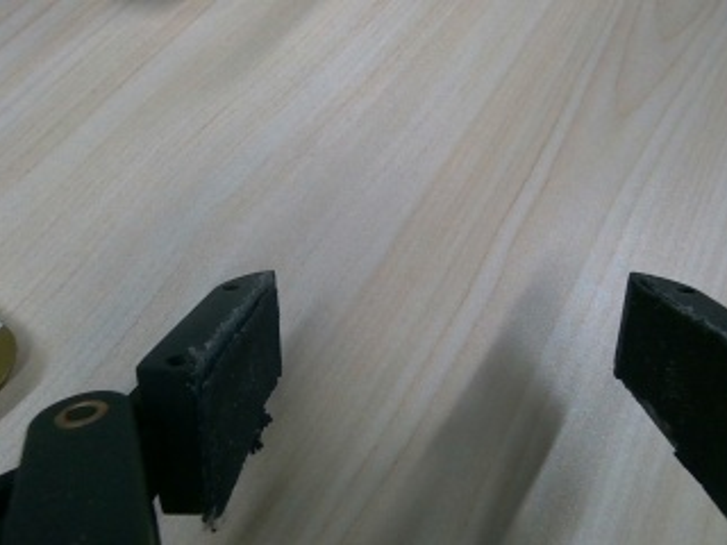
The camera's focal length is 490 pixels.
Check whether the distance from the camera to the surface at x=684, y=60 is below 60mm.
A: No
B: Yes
A
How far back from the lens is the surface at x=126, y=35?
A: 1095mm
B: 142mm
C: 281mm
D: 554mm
B
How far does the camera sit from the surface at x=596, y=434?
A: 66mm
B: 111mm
B
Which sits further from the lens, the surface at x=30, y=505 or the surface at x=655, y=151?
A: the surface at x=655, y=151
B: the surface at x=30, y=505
A
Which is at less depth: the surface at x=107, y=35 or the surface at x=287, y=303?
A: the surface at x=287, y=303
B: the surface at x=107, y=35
A
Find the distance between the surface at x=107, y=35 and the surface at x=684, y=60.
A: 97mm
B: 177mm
B
